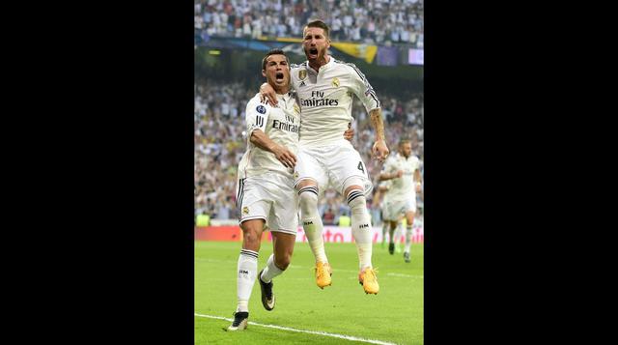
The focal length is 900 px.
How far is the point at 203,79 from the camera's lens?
38.1 meters

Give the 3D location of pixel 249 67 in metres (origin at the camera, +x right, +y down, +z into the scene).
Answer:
(-2.49, -4.42, 37.78)

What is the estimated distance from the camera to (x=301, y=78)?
8.42m

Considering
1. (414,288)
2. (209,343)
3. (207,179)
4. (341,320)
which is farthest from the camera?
(207,179)

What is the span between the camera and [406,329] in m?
8.58

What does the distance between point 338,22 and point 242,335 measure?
3194 centimetres

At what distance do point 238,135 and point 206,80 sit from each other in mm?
3623

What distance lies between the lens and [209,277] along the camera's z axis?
1484 centimetres

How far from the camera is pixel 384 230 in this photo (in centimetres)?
2488

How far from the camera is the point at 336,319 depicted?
9414 mm

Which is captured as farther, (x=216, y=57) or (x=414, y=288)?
(x=216, y=57)

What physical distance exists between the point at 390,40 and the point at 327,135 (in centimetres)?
3111

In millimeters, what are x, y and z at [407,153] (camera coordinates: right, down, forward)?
(2030, -396, 18453)

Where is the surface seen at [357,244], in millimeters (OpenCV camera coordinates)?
(430, 630, 7934)

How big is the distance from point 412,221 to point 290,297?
6.98 m

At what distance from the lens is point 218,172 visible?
34.6 m

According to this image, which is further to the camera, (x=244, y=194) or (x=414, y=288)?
(x=414, y=288)

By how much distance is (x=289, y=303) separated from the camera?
11039 mm

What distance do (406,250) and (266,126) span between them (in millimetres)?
10609

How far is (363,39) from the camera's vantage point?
3866 centimetres

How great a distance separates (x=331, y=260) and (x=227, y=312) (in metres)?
9.84

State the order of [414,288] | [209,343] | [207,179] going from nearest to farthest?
[209,343]
[414,288]
[207,179]
